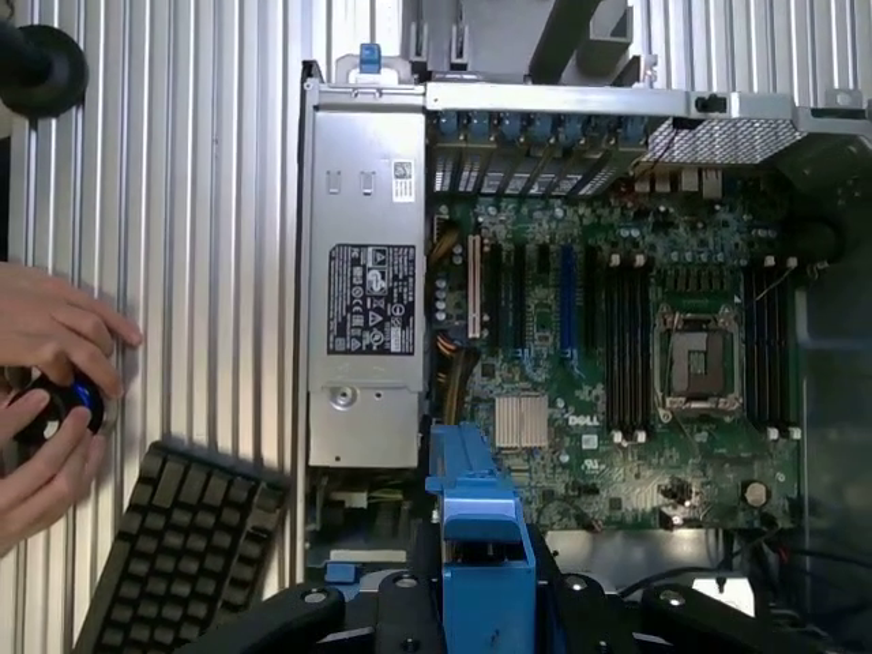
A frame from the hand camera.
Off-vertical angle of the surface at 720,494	88°
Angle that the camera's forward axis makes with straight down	4°
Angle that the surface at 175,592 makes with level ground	2°
